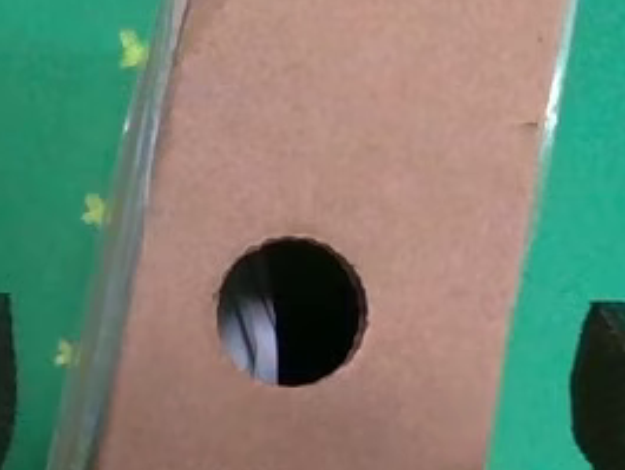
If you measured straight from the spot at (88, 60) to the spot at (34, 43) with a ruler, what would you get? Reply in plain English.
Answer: Roughly 2.1 centimetres in a straight line.
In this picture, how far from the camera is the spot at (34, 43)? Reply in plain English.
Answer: Close to 37.5 centimetres.
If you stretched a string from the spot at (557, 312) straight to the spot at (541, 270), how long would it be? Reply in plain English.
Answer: It comes to 1.7 centimetres.
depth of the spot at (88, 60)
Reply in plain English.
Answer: It's 37.8 centimetres away.
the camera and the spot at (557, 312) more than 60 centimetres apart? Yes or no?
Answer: no
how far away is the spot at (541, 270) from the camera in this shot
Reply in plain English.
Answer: Close to 39.9 centimetres.
